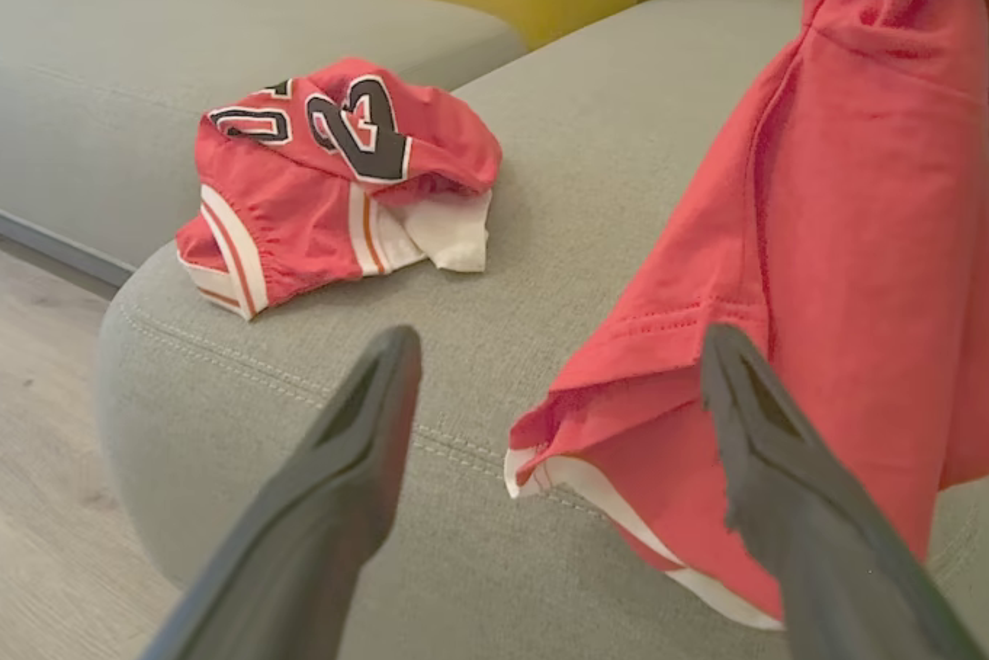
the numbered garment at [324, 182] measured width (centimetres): 12
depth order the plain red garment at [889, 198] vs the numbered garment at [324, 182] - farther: numbered garment
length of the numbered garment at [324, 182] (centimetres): 18
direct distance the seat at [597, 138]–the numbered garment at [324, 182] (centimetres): 24
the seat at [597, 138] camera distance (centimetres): 57
